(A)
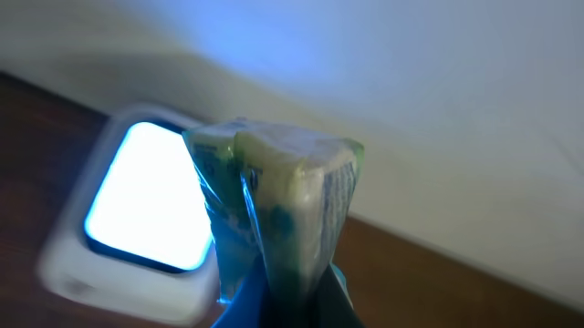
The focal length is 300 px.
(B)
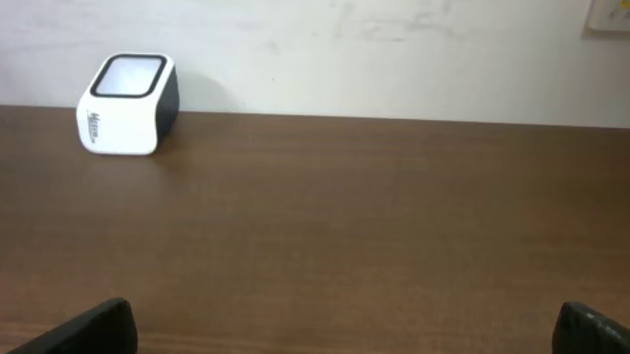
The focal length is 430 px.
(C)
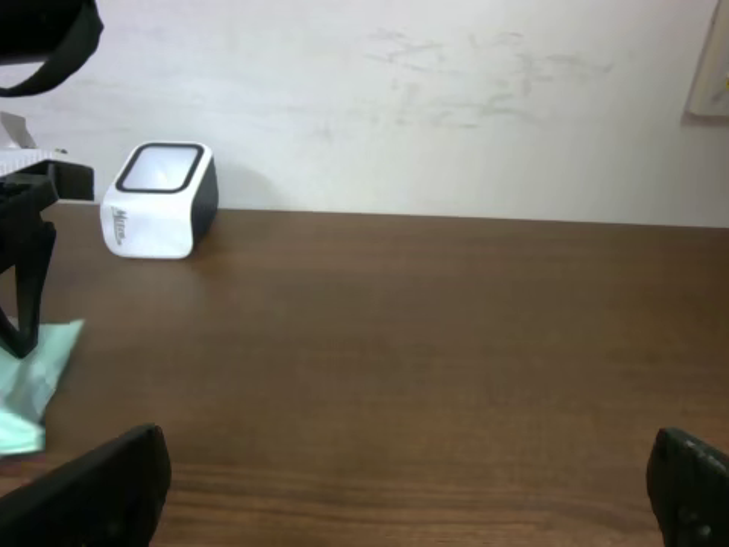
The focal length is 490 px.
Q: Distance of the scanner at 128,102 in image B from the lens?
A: The z-distance from the camera to the scanner at 128,102 in image B is 500mm.
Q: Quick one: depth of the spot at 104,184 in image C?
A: The camera sees the spot at 104,184 in image C at a depth of 645mm.
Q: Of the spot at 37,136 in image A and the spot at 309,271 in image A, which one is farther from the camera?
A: Checking the spot at 309,271 in image A against the spot at 37,136 in image A, the farther from the camera turns out to be the spot at 37,136 in image A.
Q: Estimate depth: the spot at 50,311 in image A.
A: The camera's distance to the spot at 50,311 in image A comes out to 191mm.
